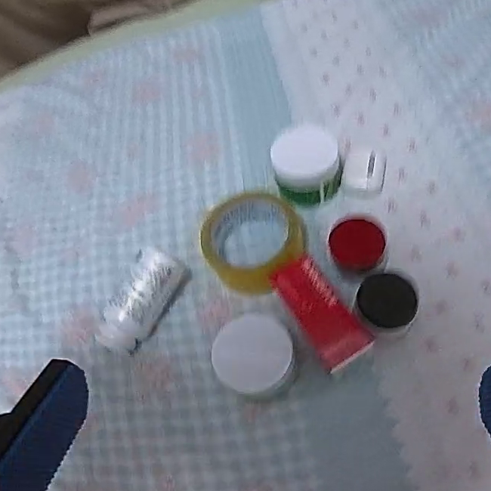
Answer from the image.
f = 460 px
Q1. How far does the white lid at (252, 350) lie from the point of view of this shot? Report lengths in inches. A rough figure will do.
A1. 15

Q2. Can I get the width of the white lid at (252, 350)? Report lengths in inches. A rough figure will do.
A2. 3

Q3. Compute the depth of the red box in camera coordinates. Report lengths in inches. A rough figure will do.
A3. 15

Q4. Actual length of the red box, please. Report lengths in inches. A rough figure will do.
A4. 4

